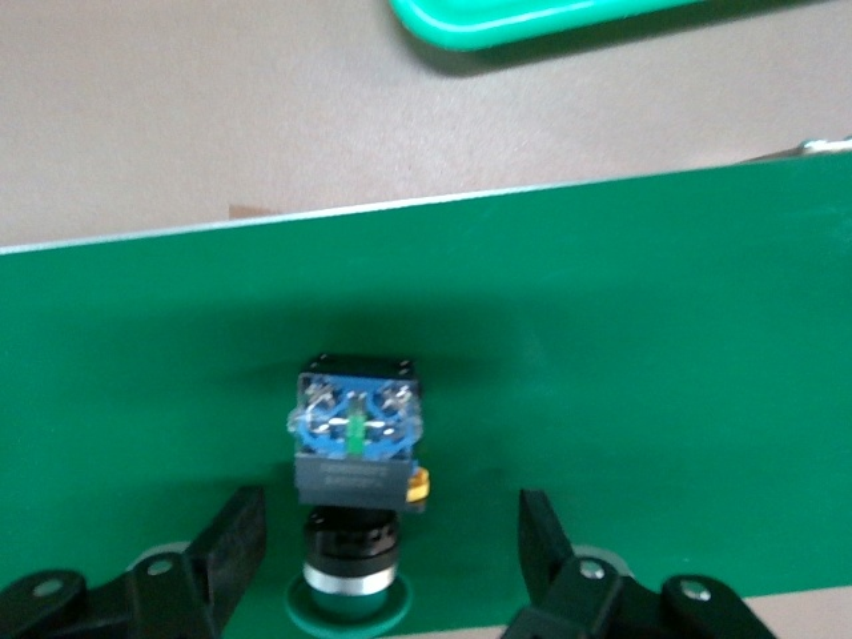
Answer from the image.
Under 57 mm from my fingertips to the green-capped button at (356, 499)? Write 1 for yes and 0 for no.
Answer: 1
